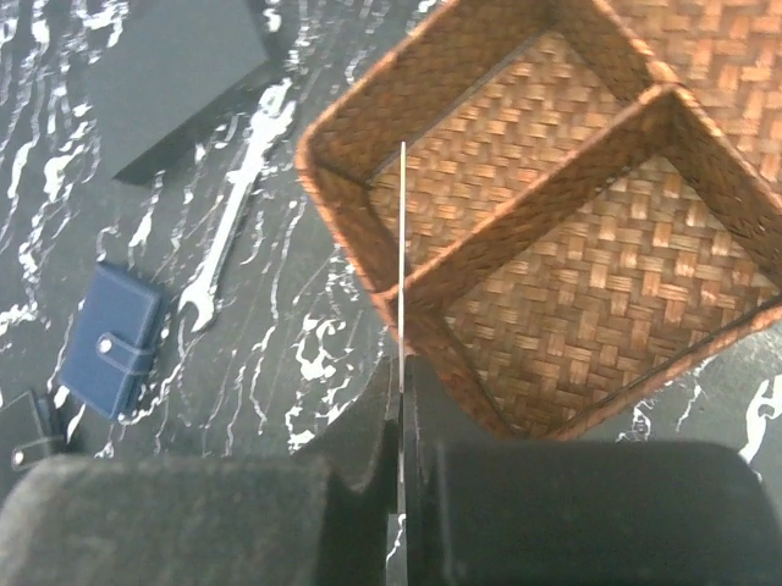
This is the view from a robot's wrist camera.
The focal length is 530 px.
### How long does the blue wallet @ [110, 354] measure from end to end? Round it.
It's about 0.11 meters long.

